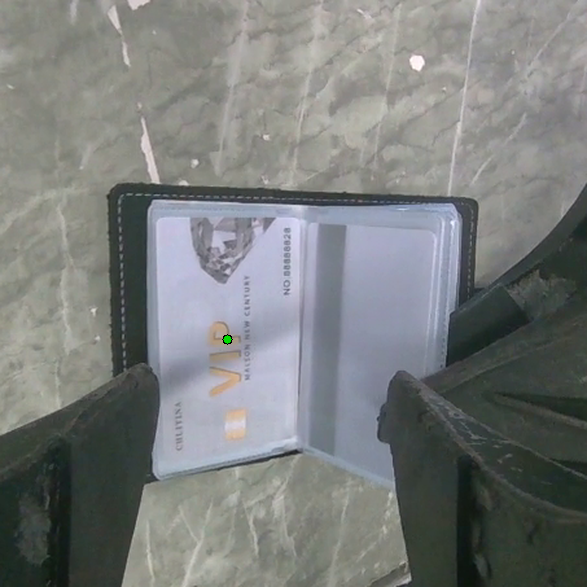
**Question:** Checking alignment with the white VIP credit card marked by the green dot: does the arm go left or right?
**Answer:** To grasp the white VIP credit card marked by the green dot, the jaws have to slide left.

